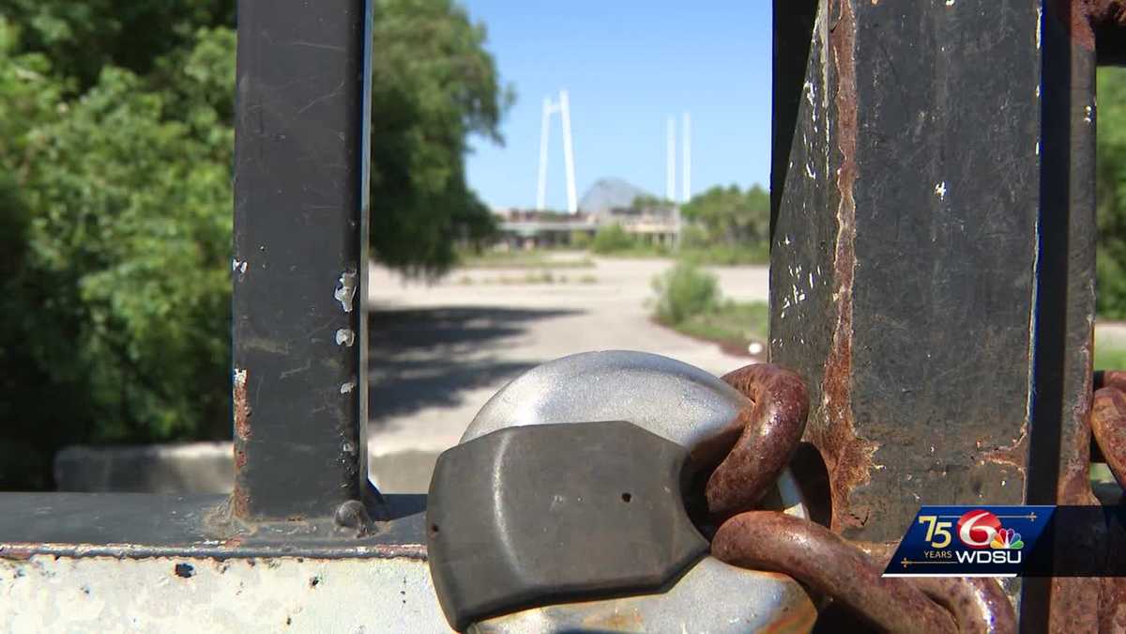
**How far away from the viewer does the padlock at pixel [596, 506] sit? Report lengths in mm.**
Approx. 290 mm

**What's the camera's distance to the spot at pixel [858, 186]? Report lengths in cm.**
Approx. 31.8 cm

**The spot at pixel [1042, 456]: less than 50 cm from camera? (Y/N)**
Y

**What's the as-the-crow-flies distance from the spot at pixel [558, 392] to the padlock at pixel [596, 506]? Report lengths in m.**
Approx. 0.028 m

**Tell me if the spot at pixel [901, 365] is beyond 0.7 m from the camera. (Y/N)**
N

